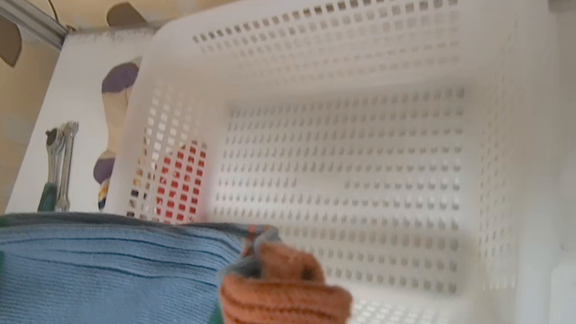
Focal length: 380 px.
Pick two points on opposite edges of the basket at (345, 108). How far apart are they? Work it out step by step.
Actual size ≈ 36.4 cm
Edge pixels: (117, 158), (555, 158)
Apparent size = 555 − 117 = 438 px
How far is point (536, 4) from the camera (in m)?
0.227
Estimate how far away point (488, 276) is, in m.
0.291
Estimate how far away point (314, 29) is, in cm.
34.0
